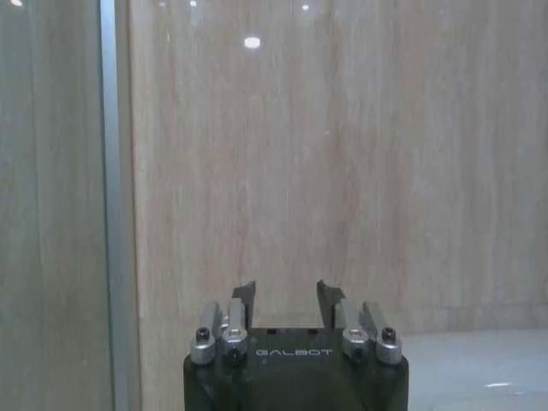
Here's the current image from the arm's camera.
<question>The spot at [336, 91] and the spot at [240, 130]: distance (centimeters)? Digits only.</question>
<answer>18.4</answer>
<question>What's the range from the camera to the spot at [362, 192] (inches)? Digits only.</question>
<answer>20.1</answer>
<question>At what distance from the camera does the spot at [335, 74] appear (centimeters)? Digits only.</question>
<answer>50.5</answer>
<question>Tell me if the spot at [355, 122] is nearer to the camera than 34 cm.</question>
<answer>no</answer>
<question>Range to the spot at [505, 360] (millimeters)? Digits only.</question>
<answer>378</answer>
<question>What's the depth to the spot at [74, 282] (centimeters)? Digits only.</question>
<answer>46.8</answer>
